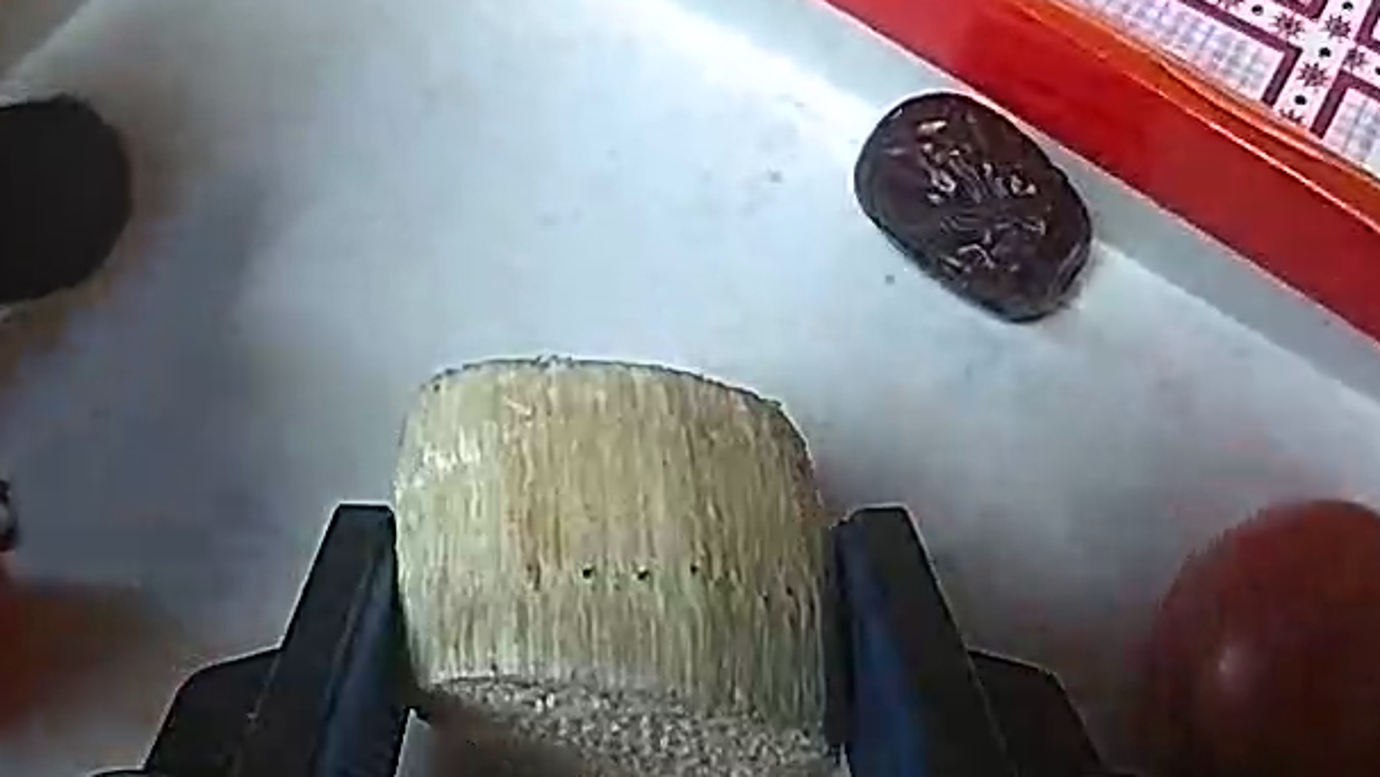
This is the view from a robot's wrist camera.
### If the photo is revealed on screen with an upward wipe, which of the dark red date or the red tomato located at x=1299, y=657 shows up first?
the red tomato

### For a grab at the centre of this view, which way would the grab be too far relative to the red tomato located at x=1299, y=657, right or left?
left

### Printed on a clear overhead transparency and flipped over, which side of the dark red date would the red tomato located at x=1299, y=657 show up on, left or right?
left

